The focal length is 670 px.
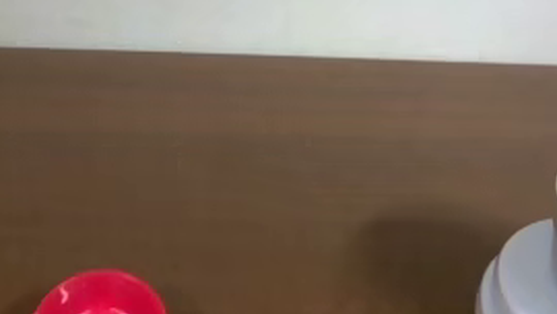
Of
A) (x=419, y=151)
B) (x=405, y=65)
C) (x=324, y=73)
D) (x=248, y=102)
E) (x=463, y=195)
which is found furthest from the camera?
(x=405, y=65)

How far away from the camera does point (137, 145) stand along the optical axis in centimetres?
46.7

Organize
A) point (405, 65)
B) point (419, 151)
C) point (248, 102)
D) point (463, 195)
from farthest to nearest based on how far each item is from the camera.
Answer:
1. point (405, 65)
2. point (248, 102)
3. point (419, 151)
4. point (463, 195)

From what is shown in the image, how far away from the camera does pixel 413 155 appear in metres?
0.504

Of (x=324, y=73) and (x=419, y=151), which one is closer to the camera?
(x=419, y=151)

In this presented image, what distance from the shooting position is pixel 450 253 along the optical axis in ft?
1.342

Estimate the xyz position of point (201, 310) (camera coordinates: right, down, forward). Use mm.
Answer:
(-40, 78, 339)

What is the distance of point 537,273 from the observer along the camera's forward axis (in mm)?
338

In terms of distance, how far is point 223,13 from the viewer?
61.4 cm

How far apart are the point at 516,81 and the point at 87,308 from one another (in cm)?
48.0

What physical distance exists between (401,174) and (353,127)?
69 millimetres

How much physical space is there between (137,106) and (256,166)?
12.0 centimetres

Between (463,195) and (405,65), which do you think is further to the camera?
(405,65)

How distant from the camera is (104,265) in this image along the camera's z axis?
35.7 centimetres

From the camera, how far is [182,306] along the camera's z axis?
340 mm

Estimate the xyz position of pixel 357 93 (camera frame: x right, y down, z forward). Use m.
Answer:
(0.065, -0.054, 0.585)

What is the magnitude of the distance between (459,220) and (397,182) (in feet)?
0.162

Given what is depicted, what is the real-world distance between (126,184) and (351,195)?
0.478ft

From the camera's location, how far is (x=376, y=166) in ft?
1.592

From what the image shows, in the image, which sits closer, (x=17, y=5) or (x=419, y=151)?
(x=419, y=151)

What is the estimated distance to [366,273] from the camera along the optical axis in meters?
0.383

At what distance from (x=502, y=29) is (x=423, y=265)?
1.151 ft

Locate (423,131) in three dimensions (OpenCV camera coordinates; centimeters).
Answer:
(11.0, -2.0, 53.8)
